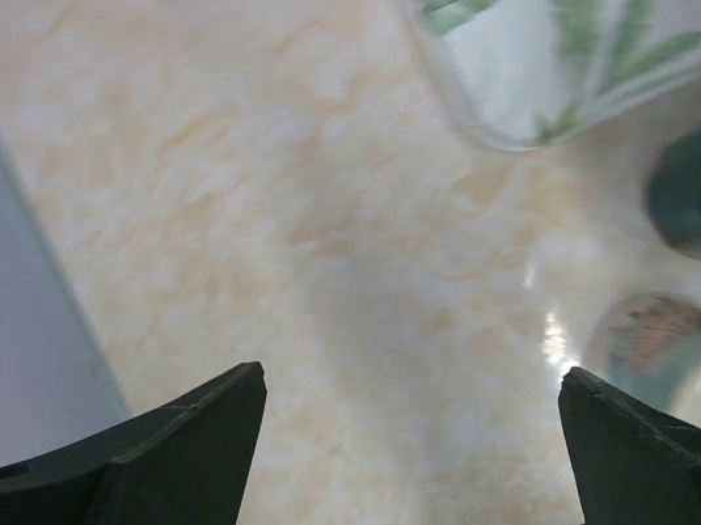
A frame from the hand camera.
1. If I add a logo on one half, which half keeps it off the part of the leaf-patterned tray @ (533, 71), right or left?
left
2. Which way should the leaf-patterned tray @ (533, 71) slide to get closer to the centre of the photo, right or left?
left
